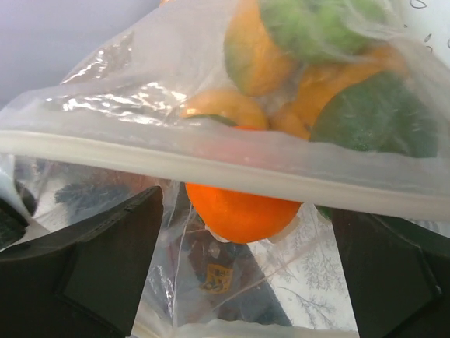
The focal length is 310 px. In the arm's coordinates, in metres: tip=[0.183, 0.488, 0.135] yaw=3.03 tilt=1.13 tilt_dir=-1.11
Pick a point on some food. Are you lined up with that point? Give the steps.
Food: at (258, 67)
Where the gripper would land if lowered vertically: (366, 179)
Error right in the image: about -0.066 m
Error up in the image: about 0.087 m
Image right, in the arm's axes = (cos(yaw), sin(yaw)) = (cos(3.03), sin(3.03)) = (-0.994, 0.111)
Image up, in the arm's axes = (-sin(yaw), cos(yaw)) = (-0.111, -0.994)
Move = error right * image right + error up * image up = -0.066 * (-0.994, 0.111) + 0.087 * (-0.111, -0.994) = (0.056, -0.094) m
New position = tip + move = (0.183, 0.488) + (0.056, -0.094) = (0.239, 0.394) m
Length of the move = sqrt(0.056^2 + (-0.094)^2) = 0.109 m
Lined up (within 0.02 m)? 0.109 >= 0.02, so no
